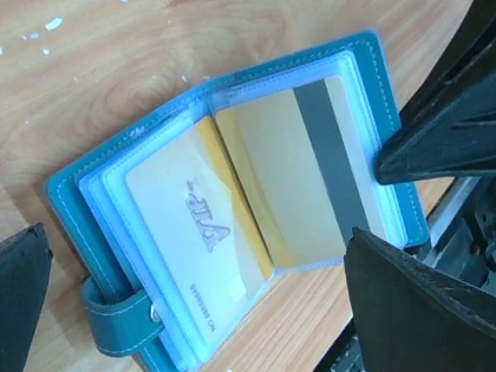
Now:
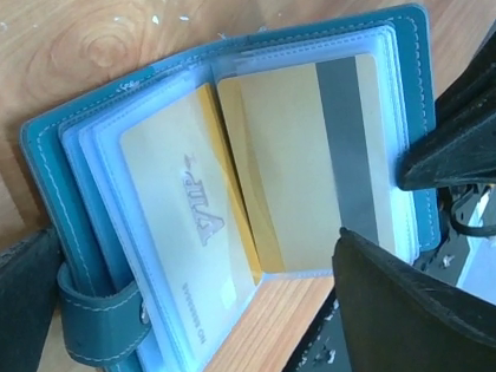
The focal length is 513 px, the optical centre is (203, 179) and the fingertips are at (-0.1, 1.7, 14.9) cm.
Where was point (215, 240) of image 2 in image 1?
[221, 246]
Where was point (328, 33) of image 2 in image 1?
[301, 62]
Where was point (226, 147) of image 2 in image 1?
[229, 167]
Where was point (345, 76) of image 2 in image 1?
[319, 96]
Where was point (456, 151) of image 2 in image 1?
[420, 145]
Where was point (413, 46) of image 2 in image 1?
[372, 64]
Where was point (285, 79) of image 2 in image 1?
[269, 105]
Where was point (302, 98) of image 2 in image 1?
[286, 119]
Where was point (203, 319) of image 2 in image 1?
[213, 311]
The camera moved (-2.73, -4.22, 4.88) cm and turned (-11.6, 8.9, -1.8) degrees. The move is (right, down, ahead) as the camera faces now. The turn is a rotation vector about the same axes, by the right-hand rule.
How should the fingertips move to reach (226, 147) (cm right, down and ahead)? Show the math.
Match in image 1: (229, 167)
Lens distortion: small
Without the rotation = (229, 167) rotated by (11.6, -8.9, 1.8) degrees = (151, 60)
Disparity in y = 60 - 147 = -87 px
Pixels from centre = 60 - 179 = -119 px
Depth = (focal length * move down - pixels from centre * move ahead) / disparity = (513 * (-4.22) - (-119) * 4.88) / (-87) = (-2164.86 - (-580.72)) / (-87) = -1584.14 / (-87) = 18.2 cm
Right of the camera = (x - centre x) * depth / focal length = (226 - 203) * 18.2 / 513 = 0.8 cm
Down from the camera = (y - centre y) * depth / focal length = (147 - 179) * 18.2 / 513 = -1.1 cm
Offset = (right, down, depth) - fingertips = (0.8, -1.1, 18.2) - (-0.1, 1.7, 14.9) = (0.9, -2.8, 3.3) cm
Between the fingers? no
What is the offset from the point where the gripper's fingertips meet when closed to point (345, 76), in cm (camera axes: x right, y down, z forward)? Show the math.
Match in image 1: (319, 96)
Lens distortion: small
Without the rotation = (319, 96) rotated by (11.6, -8.9, 1.8) degrees = (245, -10)
Disparity in x = 245 - 345 = -100 px
Pixels from centre = 245 - 203 = 42 px
Depth = (focal length * move right - pixels from centre * move ahead) / disparity = (513 * (-2.73) - 42 * 4.88) / (-100) = (-1400.49 - 204.96) / (-100) = -1605.45 / (-100) = 16.1 cm
Right of the camera = (x - centre x) * depth / focal length = (345 - 203) * 16.1 / 513 = 4.5 cm
Down from the camera = (y - centre y) * depth / focal length = (76 - 179) * 16.1 / 513 = -3.2 cm
Offset = (right, down, depth) - fingertips = (4.5, -3.2, 16.1) - (-0.1, 1.7, 14.9) = (4.6, -4.9, 1.2) cm
Between the fingers? no
